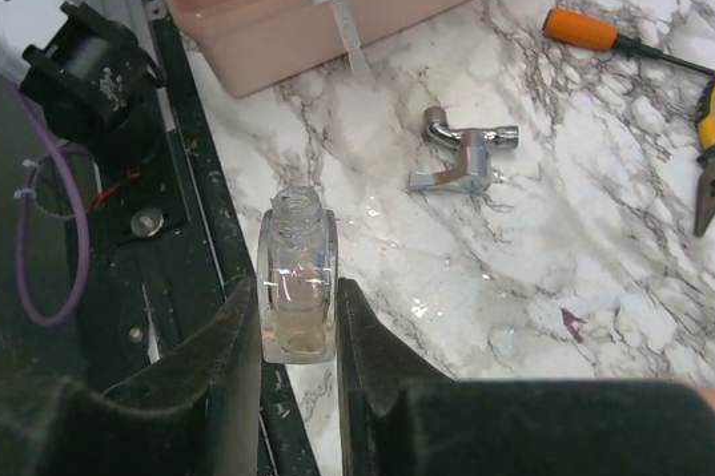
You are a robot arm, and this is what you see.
| the bottle range from camera | 0.130 m |
| the orange handle range from camera | 0.480 m |
| breadth of the bottle | 0.020 m |
| length of the bottle | 0.047 m |
